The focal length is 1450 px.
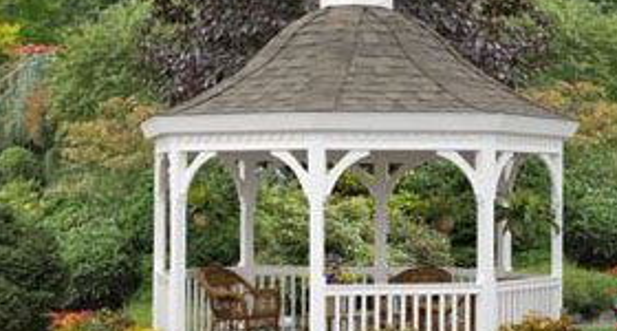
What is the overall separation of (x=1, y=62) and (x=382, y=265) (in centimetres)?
1092

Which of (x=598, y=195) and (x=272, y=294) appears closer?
(x=272, y=294)

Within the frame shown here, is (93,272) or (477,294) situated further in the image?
(93,272)

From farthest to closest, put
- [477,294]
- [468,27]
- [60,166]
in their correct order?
[60,166] → [468,27] → [477,294]

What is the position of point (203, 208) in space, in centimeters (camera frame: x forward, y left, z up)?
(1689, 122, -50)

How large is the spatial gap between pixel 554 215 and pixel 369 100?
2.11 metres

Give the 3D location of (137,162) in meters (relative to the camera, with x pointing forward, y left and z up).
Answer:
(18.73, 2.21, 0.04)

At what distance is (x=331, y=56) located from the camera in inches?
471

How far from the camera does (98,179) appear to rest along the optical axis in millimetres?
19397

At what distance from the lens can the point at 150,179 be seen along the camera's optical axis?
18.7 metres

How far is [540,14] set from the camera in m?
19.0

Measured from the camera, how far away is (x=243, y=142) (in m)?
11.4

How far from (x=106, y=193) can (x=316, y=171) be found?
859cm

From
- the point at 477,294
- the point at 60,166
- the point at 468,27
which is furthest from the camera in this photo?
the point at 60,166

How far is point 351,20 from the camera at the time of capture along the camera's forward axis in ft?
41.2

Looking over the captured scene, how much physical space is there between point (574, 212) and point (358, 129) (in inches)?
346

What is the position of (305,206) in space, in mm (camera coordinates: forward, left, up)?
(18300, 43, -513)

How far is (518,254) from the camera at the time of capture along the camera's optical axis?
19.7 meters

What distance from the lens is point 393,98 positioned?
11.2m

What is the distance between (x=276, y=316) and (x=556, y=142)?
2798mm

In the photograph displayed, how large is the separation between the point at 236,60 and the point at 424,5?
233 cm

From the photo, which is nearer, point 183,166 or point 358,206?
point 183,166

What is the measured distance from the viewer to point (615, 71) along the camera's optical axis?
829 inches
